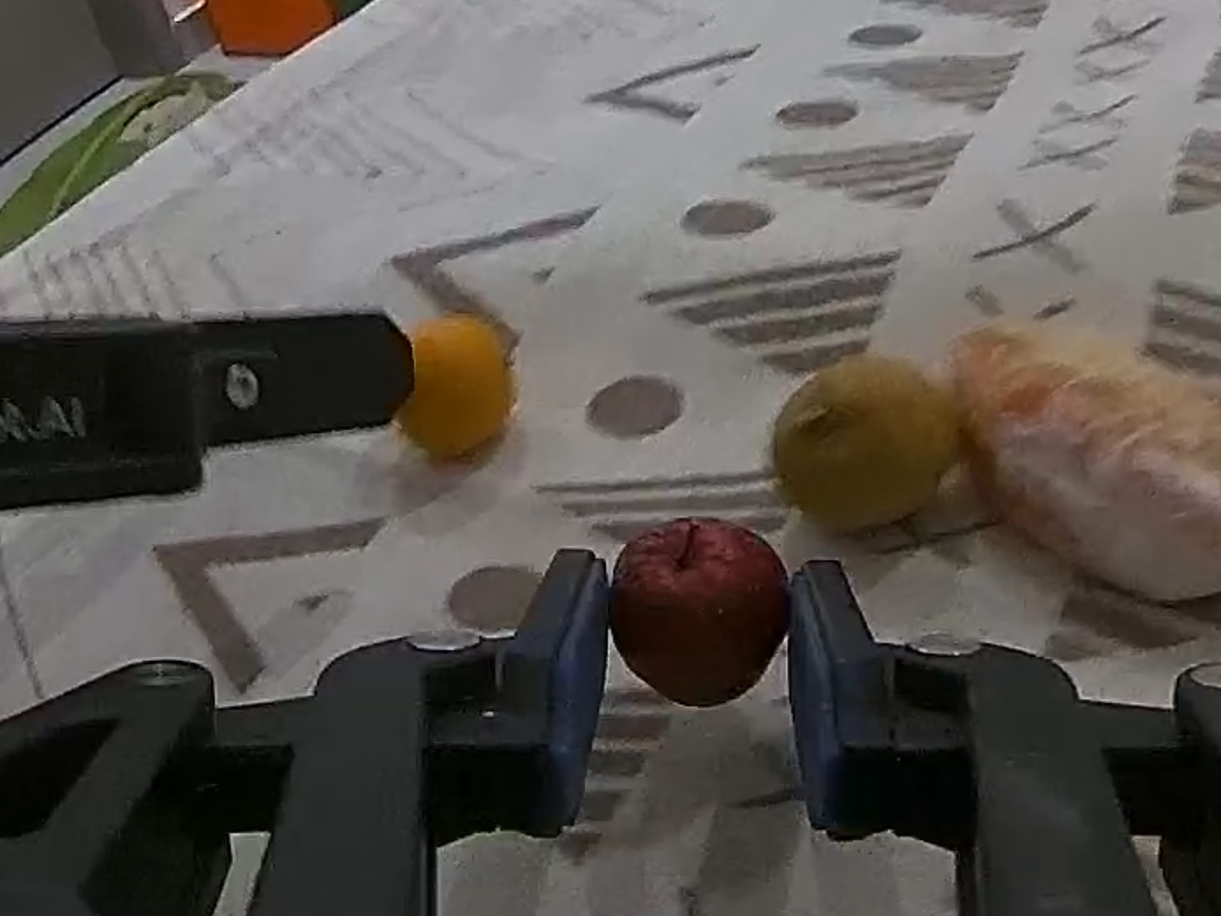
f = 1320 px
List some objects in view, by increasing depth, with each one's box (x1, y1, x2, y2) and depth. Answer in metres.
green round fruit: [772, 354, 960, 532]; 0.190 m
orange fruit: [396, 314, 514, 460]; 0.232 m

